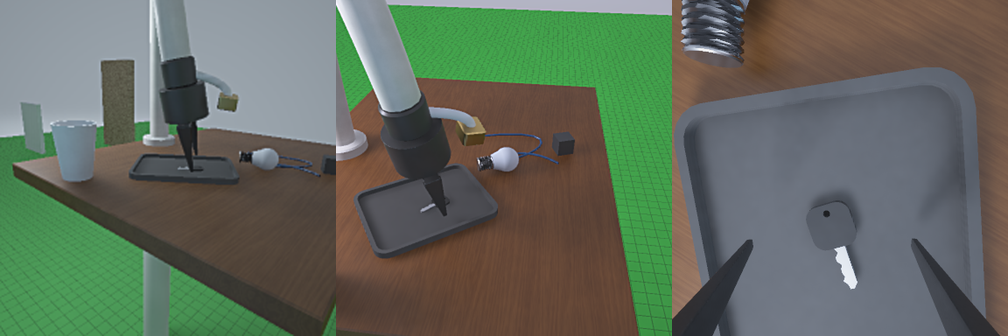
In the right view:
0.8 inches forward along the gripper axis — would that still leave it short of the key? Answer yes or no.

no

